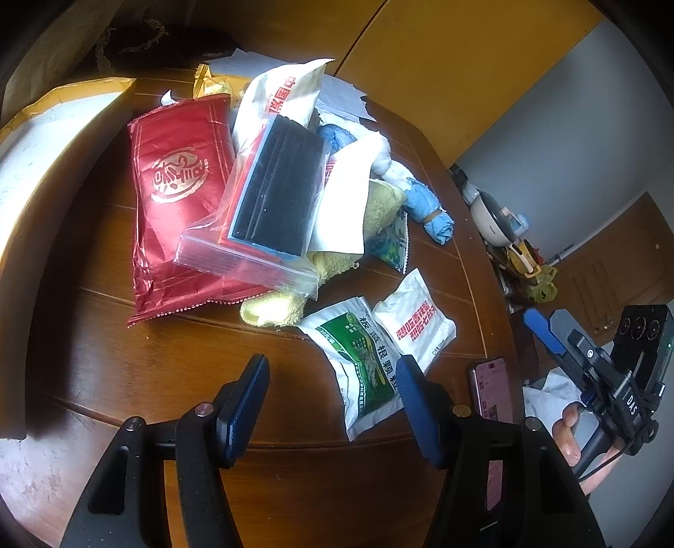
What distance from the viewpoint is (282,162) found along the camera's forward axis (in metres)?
0.11

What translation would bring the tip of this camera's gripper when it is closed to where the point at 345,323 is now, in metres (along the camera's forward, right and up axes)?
(0.021, 0.007, 0.016)

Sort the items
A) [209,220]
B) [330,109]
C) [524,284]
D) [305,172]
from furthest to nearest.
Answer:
[524,284] > [330,109] > [305,172] > [209,220]

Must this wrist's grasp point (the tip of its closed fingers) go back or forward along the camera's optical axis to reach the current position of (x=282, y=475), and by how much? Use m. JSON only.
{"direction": "back", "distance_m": 0.022}

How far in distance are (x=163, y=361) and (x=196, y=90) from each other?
22.5cm

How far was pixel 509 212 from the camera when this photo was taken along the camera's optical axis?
3.134 feet

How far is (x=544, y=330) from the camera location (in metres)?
0.18

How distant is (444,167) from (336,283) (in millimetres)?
466

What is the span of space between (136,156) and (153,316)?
0.10m

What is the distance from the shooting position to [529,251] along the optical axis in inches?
44.29

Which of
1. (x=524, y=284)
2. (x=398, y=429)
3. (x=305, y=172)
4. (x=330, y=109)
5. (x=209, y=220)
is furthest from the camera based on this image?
(x=524, y=284)

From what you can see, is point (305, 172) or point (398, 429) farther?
point (398, 429)

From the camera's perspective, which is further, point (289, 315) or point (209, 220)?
point (289, 315)

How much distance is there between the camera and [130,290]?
111 millimetres

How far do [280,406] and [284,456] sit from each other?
0.03 m

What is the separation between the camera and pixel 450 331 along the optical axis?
0.692ft

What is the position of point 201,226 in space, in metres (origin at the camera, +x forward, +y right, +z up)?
(0.097, -0.056, 0.027)

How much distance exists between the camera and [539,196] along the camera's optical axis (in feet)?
4.24

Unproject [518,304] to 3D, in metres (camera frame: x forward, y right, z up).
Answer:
(1.579, 1.384, -0.101)

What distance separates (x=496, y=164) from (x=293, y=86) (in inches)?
62.30

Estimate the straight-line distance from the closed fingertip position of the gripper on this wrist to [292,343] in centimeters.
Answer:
2.9

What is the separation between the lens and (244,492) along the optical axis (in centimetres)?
9.5

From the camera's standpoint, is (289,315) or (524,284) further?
(524,284)

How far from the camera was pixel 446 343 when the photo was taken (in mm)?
210

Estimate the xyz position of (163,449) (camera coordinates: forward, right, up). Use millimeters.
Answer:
(59, -55, -51)

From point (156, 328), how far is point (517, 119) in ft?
5.43

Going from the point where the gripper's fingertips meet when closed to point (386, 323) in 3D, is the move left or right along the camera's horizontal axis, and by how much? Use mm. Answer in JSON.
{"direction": "right", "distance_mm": 38}
